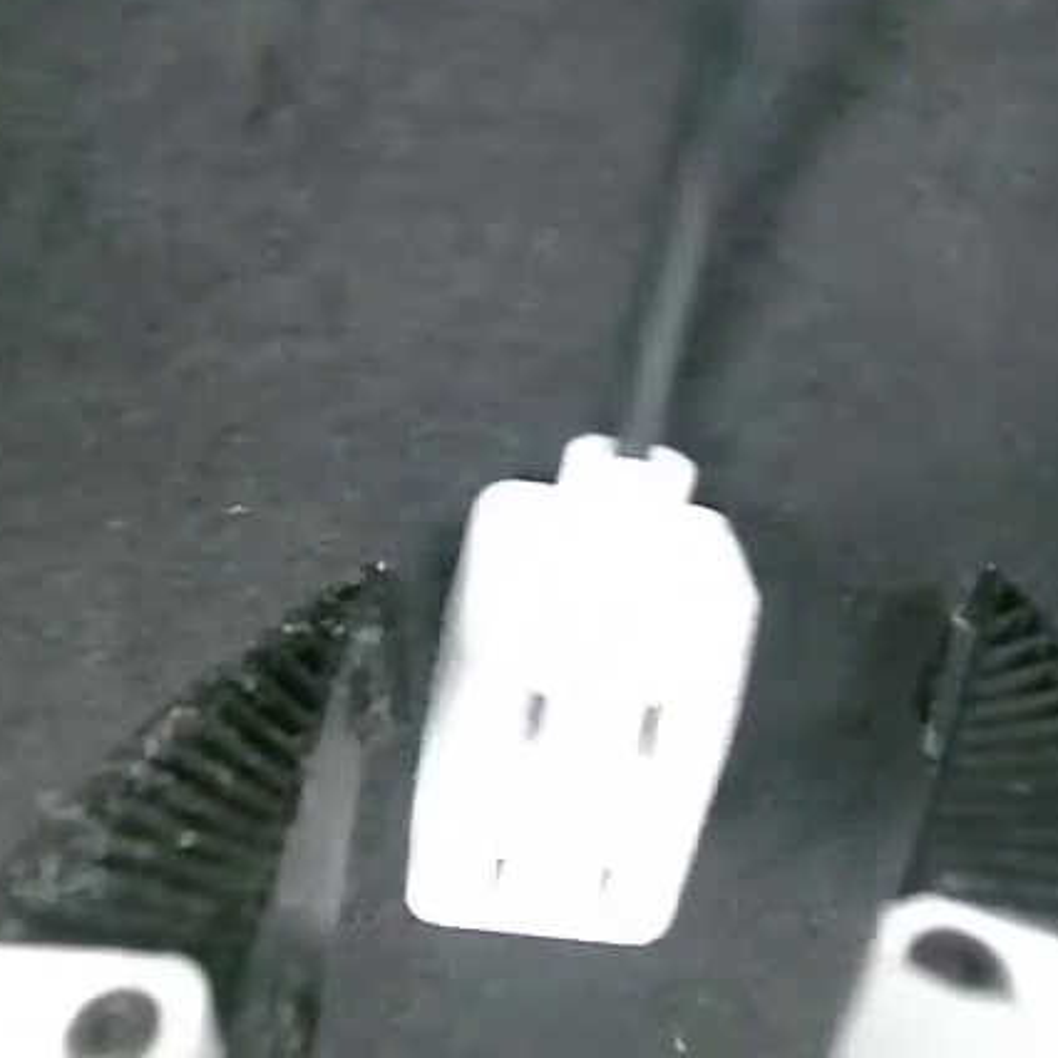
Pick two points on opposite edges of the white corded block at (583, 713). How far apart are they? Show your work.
Real span ≈ 5.5 cm
Edge pixels: (544, 934), (630, 460)
Span in the image = √((630 - 544)² + (934 - 460)²) = 482 px
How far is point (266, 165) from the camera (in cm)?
10.7
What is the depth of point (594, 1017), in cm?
15.2
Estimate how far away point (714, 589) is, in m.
0.118
